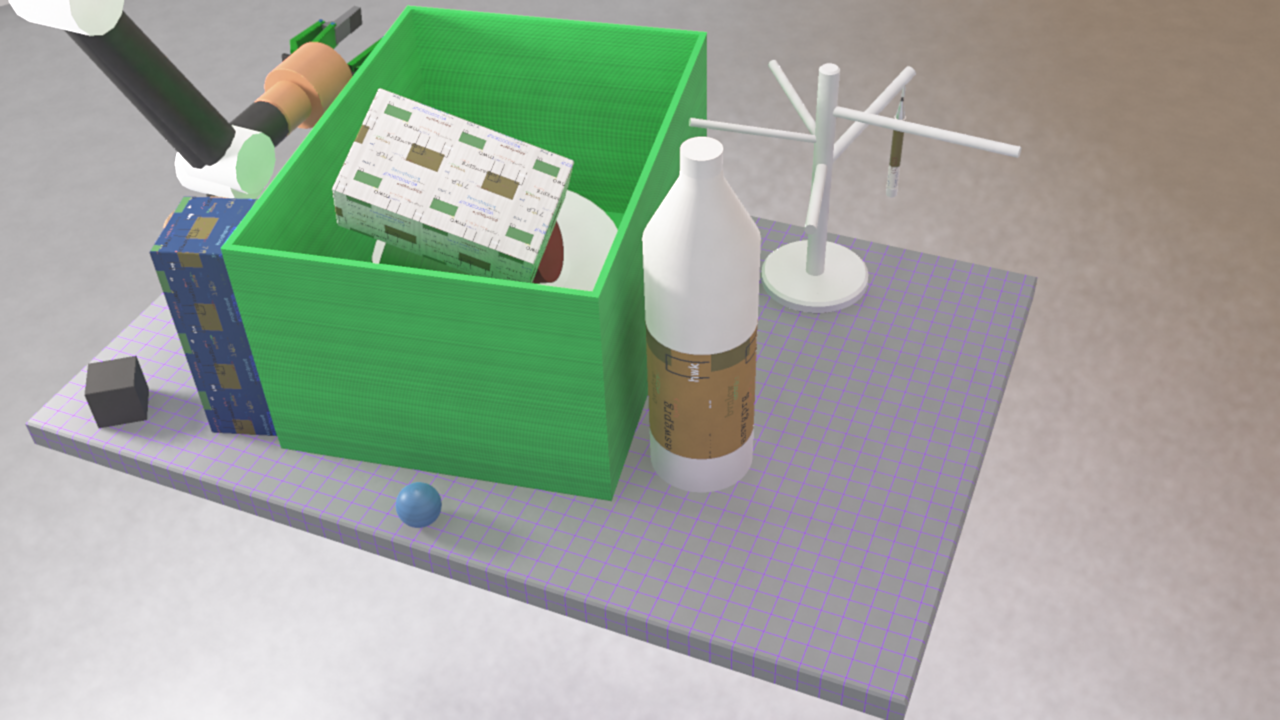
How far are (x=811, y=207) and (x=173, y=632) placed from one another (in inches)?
45.03

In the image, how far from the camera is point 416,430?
1.111 m

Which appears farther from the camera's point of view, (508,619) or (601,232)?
(508,619)

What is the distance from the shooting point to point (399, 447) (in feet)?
3.711

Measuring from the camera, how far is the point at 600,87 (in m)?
1.313

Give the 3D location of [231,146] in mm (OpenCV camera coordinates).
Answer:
(-386, -202, 1260)

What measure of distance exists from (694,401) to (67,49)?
2.533 m

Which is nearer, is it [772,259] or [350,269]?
[350,269]

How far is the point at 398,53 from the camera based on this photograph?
1.289 metres

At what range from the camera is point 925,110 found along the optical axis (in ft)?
9.021

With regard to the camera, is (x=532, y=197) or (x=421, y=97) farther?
(x=421, y=97)

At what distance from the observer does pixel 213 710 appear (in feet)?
5.670

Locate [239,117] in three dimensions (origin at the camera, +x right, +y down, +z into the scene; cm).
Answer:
(-39.2, -23.7, 130.6)

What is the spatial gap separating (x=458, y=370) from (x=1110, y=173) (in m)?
1.875

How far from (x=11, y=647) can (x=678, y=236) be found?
4.323 feet

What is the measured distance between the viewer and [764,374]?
122.2 centimetres

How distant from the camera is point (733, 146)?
8.766 feet
